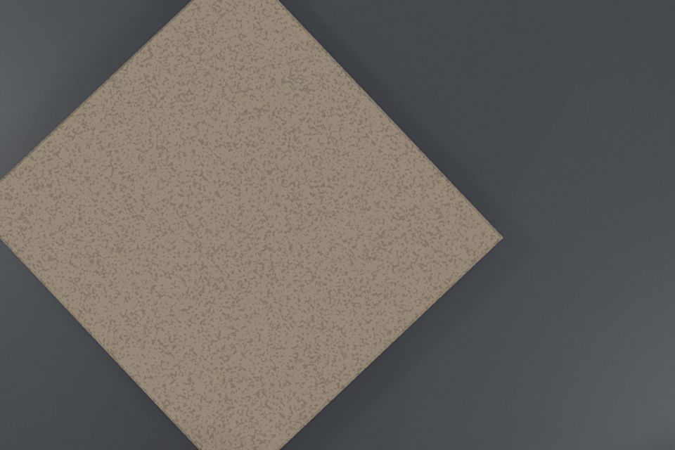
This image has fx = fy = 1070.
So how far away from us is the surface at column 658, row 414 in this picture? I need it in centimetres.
Roughly 33.8 cm
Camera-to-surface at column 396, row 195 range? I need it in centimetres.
Roughly 31.6 cm
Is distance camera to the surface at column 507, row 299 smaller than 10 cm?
Nope
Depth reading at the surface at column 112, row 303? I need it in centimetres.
Roughly 31.6 cm
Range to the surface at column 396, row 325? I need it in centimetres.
Roughly 31.6 cm
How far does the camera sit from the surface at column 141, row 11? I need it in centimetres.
Roughly 34.0 cm
